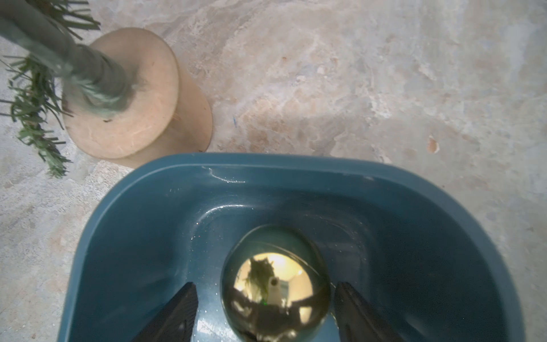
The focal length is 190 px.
Should the gripper go up or down in the onboard camera view so it's aimed squarely at the pale gold bauble at <276, 282>?
[a] down
[b] up

b

Give me the side offset to the pale gold bauble at <276, 282>, measured from the fingertips. (Unit: cm)

0.4 centimetres to the right

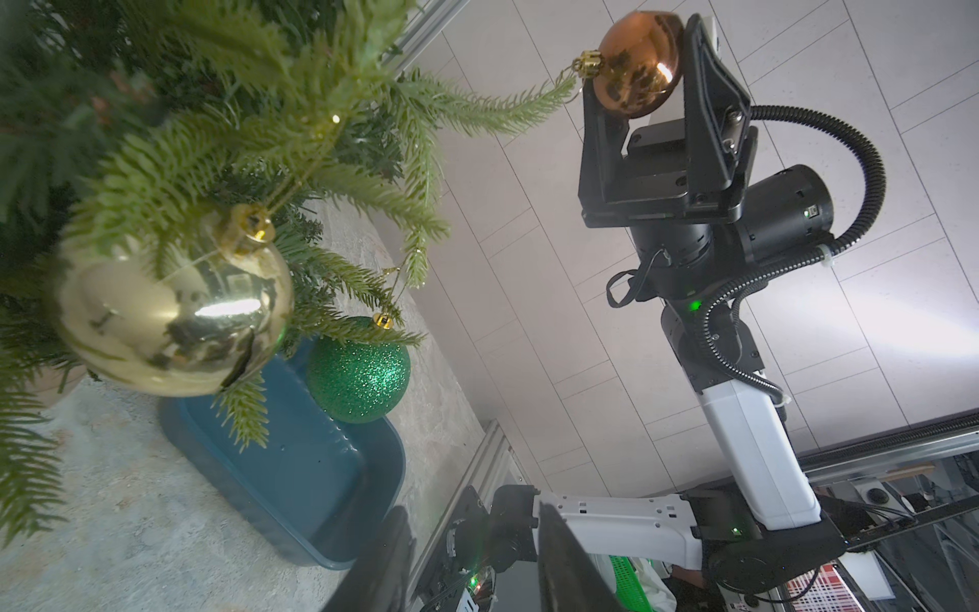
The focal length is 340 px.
Should the gripper go up or down in the onboard camera view so it's aimed squarely at the shiny copper-bronze bauble?
[a] up
[b] down

a

Give me the side offset to the shiny copper-bronze bauble, measured from the fingertips.
[a] 8.8 centimetres to the left
[b] 8.8 centimetres to the right

b

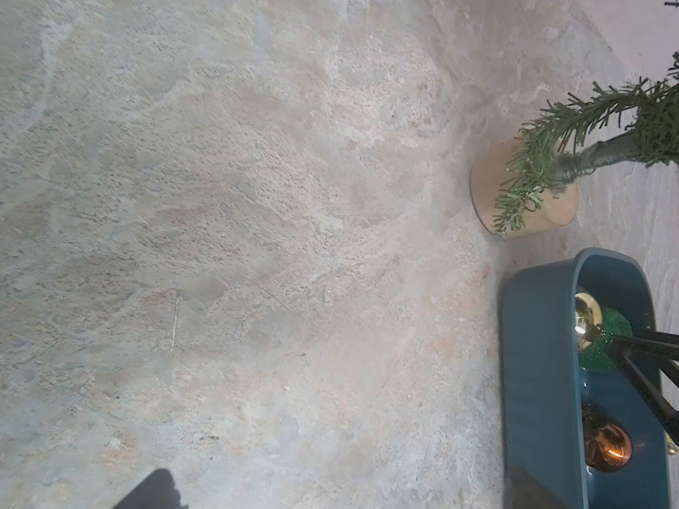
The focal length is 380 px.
Give me the side offset to the copper bauble at <607, 446>, measured from the fingertips.
[a] 24.2 centimetres to the right
[b] 24.2 centimetres to the left

a

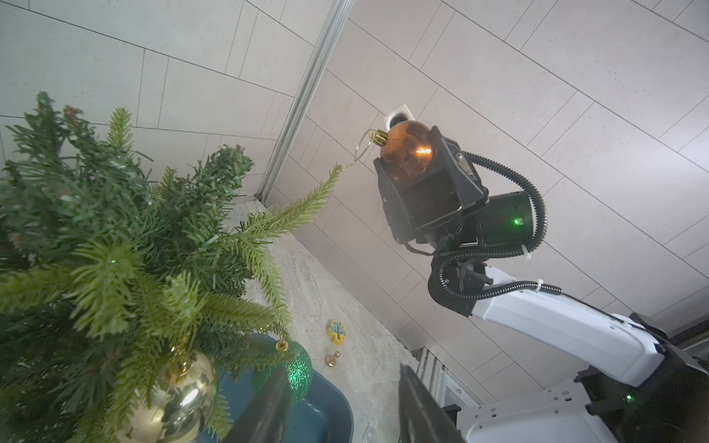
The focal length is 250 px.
Give me the side offset to the copper ornament at <407, 149>, measured from the fingertips.
[a] 5.4 centimetres to the left
[b] 5.4 centimetres to the right

b

